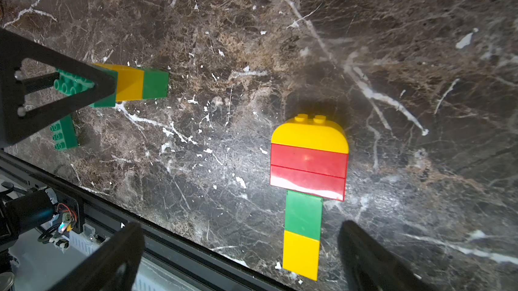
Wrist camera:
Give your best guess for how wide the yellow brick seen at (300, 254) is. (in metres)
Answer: 0.032 metres.
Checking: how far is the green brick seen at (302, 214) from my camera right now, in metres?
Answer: 0.184 metres.
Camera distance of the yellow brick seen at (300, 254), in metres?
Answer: 0.190 metres.
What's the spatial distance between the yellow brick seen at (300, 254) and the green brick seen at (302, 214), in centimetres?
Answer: 3.8 centimetres.
